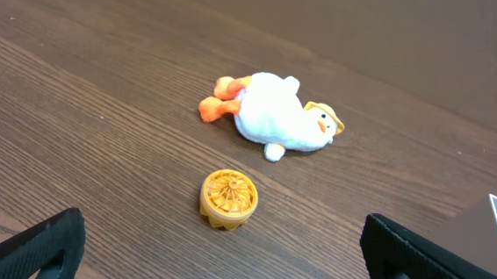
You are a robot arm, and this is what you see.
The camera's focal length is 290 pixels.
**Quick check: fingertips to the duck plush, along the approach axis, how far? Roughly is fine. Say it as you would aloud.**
eight inches

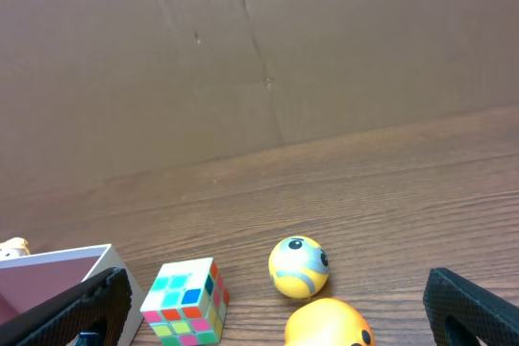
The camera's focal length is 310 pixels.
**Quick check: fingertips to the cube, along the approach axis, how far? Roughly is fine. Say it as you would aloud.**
five inches

